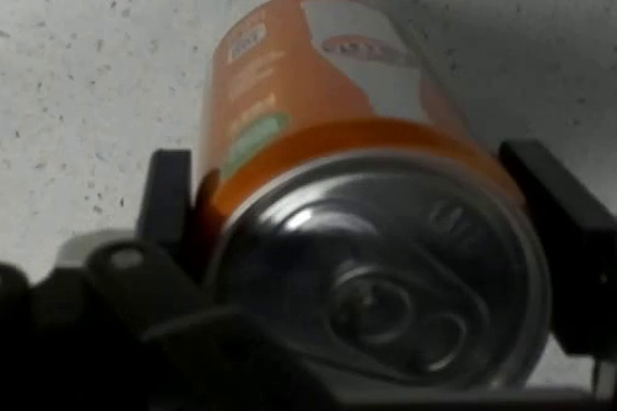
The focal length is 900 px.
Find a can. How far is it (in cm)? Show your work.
Pixel: (366, 241)
Edge pixels: (196, 183), (520, 194)
Size in pixels = √((520 − 196)² + (194 − 183)²) = 324 px
True size ≈ 4.9 cm
Distance from the camera = focal length × true size ÷ size in pixels = 900 × 4.9 ÷ 324 = 13.6 cm
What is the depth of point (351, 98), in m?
0.14
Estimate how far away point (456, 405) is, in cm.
9.8
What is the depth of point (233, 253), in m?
0.13
